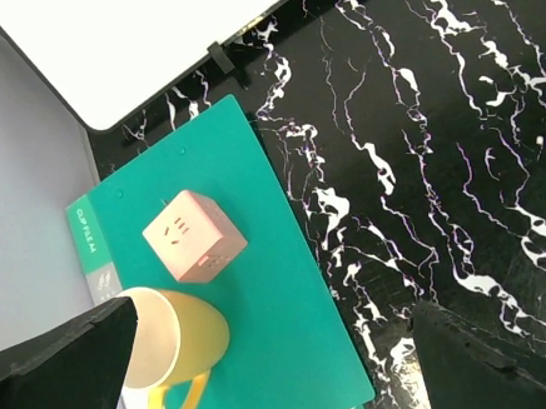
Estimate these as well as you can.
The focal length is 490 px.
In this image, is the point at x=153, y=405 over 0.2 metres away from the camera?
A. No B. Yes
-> B.
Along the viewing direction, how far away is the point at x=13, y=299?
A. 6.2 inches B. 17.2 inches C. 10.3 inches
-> B.
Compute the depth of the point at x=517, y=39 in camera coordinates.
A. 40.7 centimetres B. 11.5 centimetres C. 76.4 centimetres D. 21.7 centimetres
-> A.
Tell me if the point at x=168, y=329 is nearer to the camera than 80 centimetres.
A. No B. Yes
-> B.
